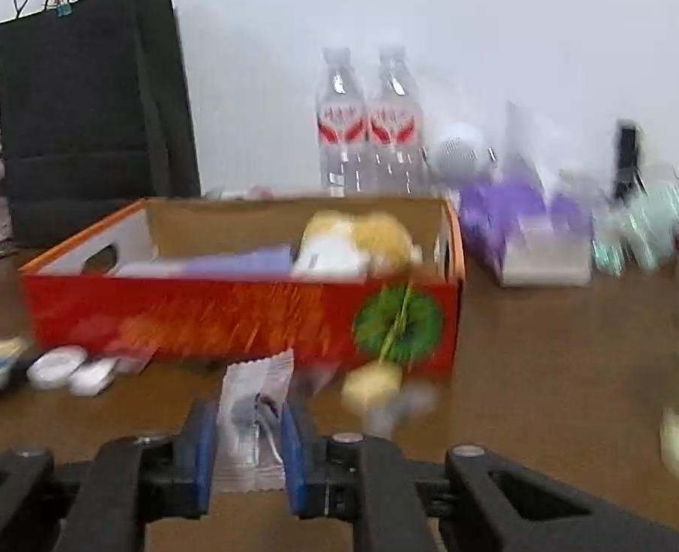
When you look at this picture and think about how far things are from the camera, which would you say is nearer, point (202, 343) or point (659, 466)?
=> point (659, 466)
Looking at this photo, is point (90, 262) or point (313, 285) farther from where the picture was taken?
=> point (90, 262)
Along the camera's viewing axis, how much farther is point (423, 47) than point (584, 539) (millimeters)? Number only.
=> 575
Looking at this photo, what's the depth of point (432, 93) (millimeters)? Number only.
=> 656
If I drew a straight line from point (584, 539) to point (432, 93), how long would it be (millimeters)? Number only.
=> 652
